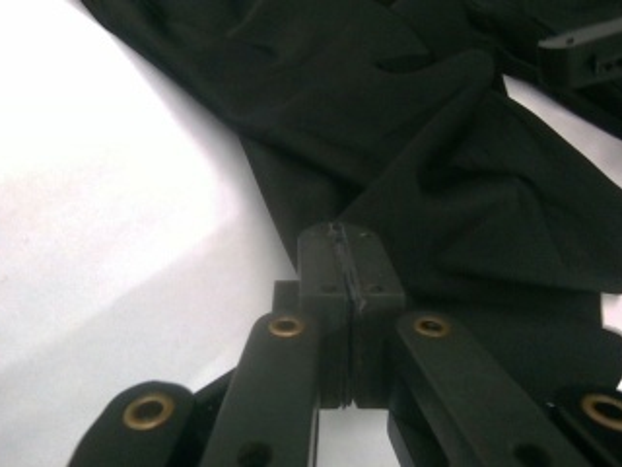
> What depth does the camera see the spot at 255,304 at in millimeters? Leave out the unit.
142
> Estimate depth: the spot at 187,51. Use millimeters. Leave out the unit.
184
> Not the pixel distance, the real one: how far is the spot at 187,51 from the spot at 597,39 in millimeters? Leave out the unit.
165
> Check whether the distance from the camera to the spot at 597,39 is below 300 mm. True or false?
true
